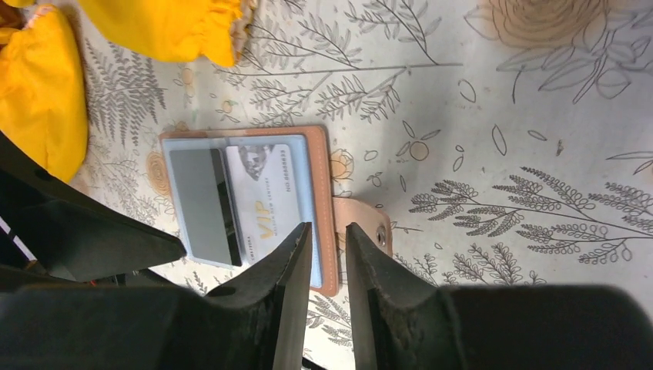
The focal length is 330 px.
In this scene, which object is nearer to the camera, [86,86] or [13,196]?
[13,196]

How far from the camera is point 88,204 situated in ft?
0.566

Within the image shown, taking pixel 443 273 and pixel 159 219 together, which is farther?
pixel 159 219

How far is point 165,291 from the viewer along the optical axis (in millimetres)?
33

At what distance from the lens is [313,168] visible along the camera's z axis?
0.188 metres

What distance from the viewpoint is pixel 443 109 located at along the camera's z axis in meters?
0.147

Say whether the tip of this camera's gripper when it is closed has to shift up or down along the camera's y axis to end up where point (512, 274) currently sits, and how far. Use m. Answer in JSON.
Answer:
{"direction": "down", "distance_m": 0.021}

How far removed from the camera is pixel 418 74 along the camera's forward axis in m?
0.149

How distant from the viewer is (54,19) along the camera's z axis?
0.284 metres

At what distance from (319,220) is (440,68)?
0.340 feet

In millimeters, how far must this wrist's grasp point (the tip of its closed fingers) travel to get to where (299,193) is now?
50

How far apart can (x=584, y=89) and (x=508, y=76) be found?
26 mm

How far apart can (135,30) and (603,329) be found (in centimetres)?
25.3

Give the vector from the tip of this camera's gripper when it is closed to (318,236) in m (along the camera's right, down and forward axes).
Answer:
(-0.006, 0.010, 0.051)

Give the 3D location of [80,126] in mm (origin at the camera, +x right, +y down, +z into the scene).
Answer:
(-249, -63, 329)

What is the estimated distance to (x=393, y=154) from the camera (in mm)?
166

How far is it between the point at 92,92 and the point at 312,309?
289mm

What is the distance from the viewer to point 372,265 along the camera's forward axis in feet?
0.305

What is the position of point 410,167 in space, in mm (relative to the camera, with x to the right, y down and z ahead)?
(39, -10, 163)

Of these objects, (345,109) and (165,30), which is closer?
(345,109)

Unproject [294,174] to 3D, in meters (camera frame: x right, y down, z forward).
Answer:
(-0.020, -0.008, 0.193)

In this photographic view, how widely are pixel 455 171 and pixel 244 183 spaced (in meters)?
0.131

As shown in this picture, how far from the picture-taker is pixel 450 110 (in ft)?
0.480

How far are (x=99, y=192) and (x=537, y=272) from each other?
0.412m

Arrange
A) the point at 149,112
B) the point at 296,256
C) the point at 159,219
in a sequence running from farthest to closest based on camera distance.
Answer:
the point at 159,219
the point at 149,112
the point at 296,256

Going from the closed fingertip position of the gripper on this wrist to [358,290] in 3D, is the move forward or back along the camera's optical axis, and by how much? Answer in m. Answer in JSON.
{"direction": "back", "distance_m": 0.057}

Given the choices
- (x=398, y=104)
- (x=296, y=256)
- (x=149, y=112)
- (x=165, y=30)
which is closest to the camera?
(x=296, y=256)
